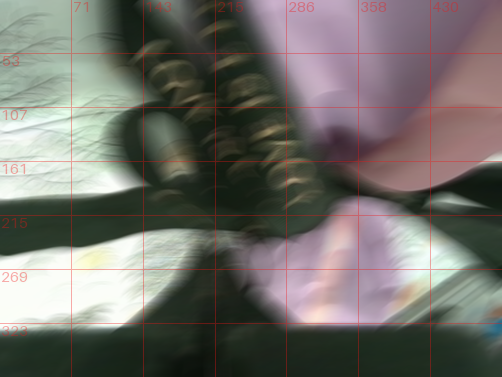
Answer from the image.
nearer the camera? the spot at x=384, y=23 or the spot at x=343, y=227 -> spot at x=384, y=23
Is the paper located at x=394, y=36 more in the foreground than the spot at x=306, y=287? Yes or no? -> Yes.
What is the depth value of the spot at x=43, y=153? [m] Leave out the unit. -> 0.163
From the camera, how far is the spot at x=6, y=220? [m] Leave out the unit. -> 0.163
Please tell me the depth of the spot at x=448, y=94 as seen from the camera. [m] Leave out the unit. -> 0.154
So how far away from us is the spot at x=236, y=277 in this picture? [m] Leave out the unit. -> 0.111
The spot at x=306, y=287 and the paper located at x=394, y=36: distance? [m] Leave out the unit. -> 0.134
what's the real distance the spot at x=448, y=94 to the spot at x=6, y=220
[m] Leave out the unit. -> 0.171
